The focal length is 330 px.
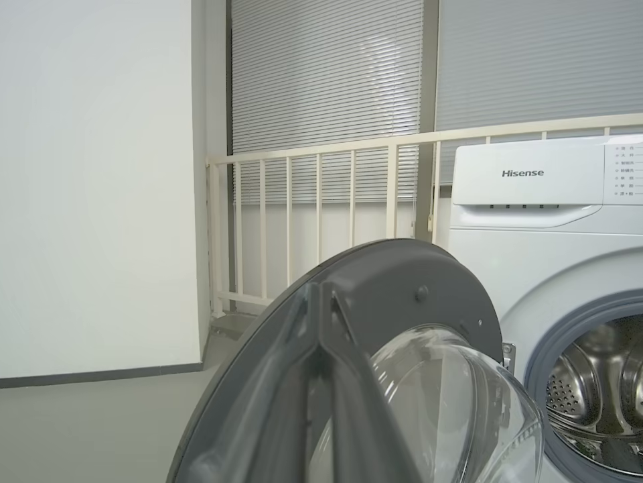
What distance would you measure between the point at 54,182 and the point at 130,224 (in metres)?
0.25

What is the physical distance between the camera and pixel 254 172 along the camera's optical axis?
4.943 feet

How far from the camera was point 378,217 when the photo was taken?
1.30 metres

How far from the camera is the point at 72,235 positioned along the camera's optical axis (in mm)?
1046

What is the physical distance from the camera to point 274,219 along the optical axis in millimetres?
1480

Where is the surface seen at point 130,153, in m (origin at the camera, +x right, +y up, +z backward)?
(-0.620, 0.287, -1.054)

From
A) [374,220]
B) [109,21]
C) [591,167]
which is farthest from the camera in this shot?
[374,220]

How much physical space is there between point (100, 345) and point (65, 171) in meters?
0.59

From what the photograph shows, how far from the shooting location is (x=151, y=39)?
1003 mm

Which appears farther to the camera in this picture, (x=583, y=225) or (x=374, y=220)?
(x=374, y=220)

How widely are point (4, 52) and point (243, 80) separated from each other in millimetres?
930

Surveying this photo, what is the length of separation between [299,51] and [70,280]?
1.31m

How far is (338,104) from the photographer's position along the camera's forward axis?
4.757 ft

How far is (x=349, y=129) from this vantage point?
56.77 inches

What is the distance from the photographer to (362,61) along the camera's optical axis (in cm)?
139.9

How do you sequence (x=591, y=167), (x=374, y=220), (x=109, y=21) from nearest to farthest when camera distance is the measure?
(x=591, y=167)
(x=109, y=21)
(x=374, y=220)

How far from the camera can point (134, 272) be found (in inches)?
44.35

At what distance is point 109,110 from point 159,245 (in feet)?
1.49

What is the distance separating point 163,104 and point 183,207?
343mm

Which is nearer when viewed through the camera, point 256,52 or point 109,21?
point 109,21

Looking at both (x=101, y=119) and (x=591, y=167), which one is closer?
(x=591, y=167)

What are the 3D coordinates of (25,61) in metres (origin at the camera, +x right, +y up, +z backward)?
(-0.860, 0.522, -0.907)

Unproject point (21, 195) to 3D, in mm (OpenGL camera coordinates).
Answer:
(-916, 140, -979)
